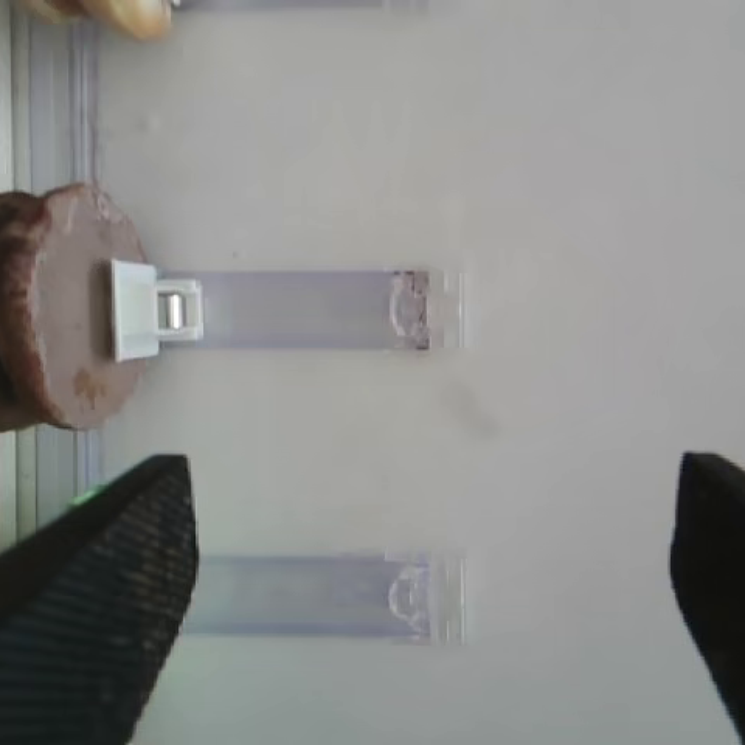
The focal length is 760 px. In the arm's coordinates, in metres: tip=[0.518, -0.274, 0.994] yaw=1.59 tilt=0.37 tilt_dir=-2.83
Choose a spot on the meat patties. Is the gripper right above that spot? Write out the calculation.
Meat patties: pixel (44, 311)
Spot straight below the gripper: (482, 391)
Offset right in the image ≈ -0.142 m
Offset up in the image ≈ 0.033 m
Image right, in the arm's axes = (cos(yaw), sin(yaw)) = (cos(1.59), sin(1.59)) = (-0.019, 1.000)
Image up, in the arm's axes = (-sin(yaw), cos(yaw)) = (-1.000, -0.019)
Move = offset right × image right + offset up × image up = -0.142 × (-0.019, 1.000) + 0.033 × (-1.000, -0.019) = (-0.030, -0.143) m
New position = tip + move = (0.518, -0.274) + (-0.030, -0.143) = (0.488, -0.417) m
Distance to move = √((-0.030)² + (-0.143)²) = 0.146 m
Lined up (within 0.02 m)? 0.146 ≥ 0.02, so no
